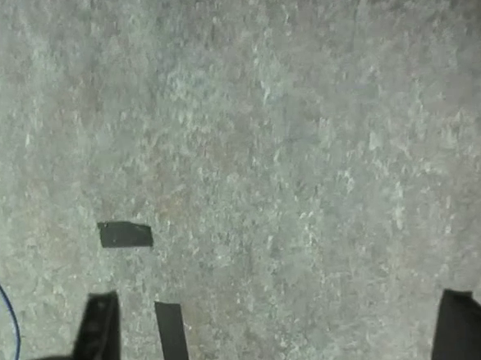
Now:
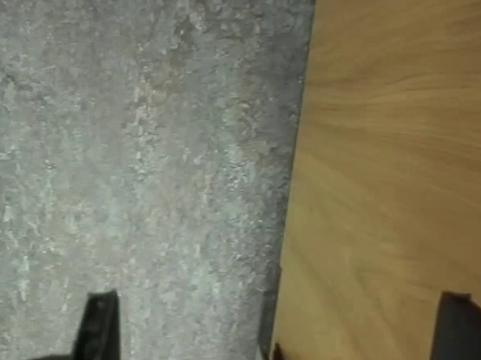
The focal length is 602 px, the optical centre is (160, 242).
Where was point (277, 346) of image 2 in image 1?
out of view
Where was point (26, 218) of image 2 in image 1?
[396, 141]
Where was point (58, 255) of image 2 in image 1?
[437, 174]
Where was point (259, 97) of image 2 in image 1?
out of view
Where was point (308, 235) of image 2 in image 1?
out of view
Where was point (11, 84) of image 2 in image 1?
out of view
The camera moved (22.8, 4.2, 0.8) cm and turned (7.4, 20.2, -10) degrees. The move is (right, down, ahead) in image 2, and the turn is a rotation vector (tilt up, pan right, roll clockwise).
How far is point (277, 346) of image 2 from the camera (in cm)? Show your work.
In image 1: out of view, so can't triangulate
Depth ≈ 83.2 cm
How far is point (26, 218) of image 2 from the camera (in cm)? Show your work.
In image 1: (396, 141)
Lens distortion: small
Corrected for the turn = (396, 141) rotated by (-7.4, -20.2, 10) degrees = (178, 246)
Shift in x = 178 - 26 = 152 px
Pixels from centre = 178 - 160 = 18 px
Depth = (focal length · move right - pixels from centre · move ahead) / shift = (602 · 22.8 - 18 · 0.8) / 152 = (13725.6 - 14.4) / 152 = 13711.2 / 152 = 90.2 cm
